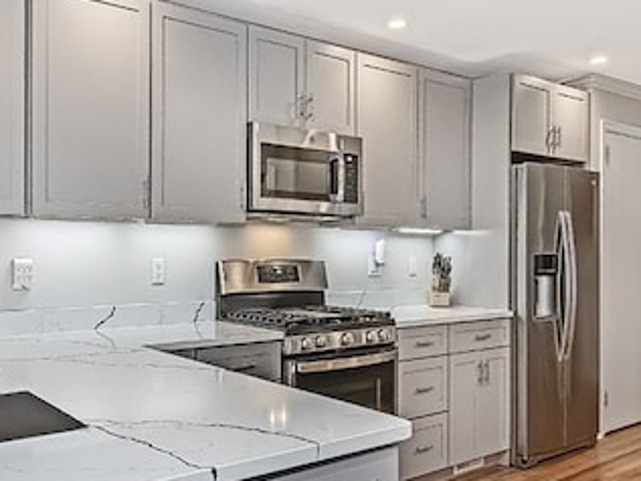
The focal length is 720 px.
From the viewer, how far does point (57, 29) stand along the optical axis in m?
2.82

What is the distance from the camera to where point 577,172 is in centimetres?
464

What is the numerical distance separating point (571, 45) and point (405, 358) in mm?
1984

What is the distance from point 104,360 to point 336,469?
1203 millimetres

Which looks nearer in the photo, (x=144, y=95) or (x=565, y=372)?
(x=144, y=95)

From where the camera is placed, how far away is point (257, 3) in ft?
11.0

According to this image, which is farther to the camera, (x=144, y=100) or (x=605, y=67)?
(x=605, y=67)

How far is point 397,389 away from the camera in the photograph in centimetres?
374

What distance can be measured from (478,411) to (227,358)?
1.77m

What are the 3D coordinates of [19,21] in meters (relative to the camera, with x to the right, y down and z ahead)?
(-1.17, -0.85, 2.73)

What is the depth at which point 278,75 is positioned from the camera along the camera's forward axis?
143 inches

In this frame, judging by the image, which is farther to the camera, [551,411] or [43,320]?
[551,411]

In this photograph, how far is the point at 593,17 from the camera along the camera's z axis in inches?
146

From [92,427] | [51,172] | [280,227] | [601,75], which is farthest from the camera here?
[601,75]

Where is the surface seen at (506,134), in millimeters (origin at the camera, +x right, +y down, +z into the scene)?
(1096, -631, 4461)

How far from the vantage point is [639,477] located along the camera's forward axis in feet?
13.6

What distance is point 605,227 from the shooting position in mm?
5108

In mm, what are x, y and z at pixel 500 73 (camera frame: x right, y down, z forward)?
(1075, -1007, 4528)

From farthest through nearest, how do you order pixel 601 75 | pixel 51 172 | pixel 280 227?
pixel 601 75
pixel 280 227
pixel 51 172

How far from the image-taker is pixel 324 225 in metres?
4.01

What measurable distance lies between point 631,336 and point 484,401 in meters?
1.68

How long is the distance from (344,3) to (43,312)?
1961 mm

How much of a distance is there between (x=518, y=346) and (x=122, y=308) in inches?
92.5
